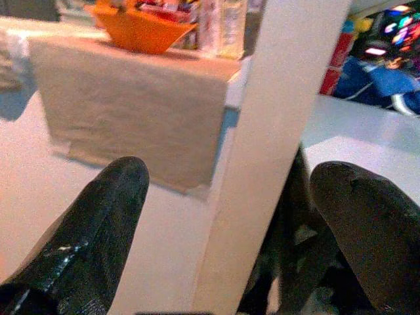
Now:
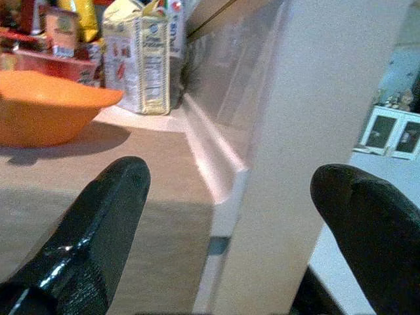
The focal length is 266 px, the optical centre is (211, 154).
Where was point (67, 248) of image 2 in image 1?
on the gripper
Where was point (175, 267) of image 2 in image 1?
[203, 124]
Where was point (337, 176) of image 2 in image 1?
on the gripper
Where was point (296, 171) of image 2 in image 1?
[286, 61]
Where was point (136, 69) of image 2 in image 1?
[218, 19]
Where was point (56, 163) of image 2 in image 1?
[148, 56]
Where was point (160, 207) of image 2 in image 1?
[195, 77]
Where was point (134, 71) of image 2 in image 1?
[217, 21]
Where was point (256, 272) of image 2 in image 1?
[257, 141]
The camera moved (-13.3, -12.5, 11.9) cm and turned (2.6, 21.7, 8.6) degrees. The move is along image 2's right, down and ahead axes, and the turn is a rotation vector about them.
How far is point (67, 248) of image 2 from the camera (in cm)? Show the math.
Same point in image 1: it moves with the camera, so can't triangulate
Estimated depth ≈ 5.5 cm
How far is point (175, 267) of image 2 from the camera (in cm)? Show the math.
Same point in image 1: (203, 124)
Lens distortion: small
Without the rotation = (203, 124) rotated by (-2.6, -21.7, -8.6) degrees = (92, 144)
Parallax in y = 144 − 267 = -123 px
Pixels from centre = 144 − 154 = -10 px
Depth = (focal length × move down − pixels from centre × move ahead) / parallax = (266 × (-12.5) − (-10) × 11.9) / (-123) = (-3325 − (-119)) / (-123) = -3206 / (-123) = 26.1 cm
